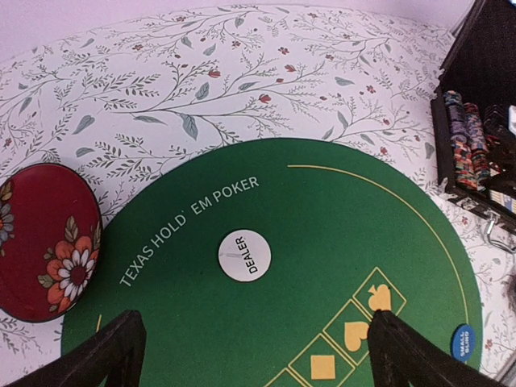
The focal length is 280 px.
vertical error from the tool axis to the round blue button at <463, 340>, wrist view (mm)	down 179
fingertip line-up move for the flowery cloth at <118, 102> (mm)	left 165, up 56
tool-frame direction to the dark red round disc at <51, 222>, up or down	down
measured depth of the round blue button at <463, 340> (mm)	233
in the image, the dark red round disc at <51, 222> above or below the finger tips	above
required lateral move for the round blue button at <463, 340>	right
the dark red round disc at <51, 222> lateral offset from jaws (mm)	left 201
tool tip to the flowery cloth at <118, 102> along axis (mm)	243
